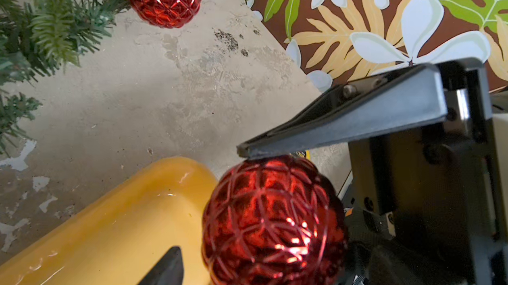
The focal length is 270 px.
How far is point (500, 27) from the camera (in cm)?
50.1
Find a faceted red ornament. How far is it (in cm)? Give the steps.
Pixel: (273, 215)
Endpoints: (201, 250), (346, 229)
Apparent span = sqrt((346 - 201)^2 + (250 - 229)^2) = 147 px
Real span: about 5.6 cm
Depth = focal length * real span / apparent span = 270 * 5.6 / 147 = 10.3 cm
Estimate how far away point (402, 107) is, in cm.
10.6
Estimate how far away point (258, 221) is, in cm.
9.5
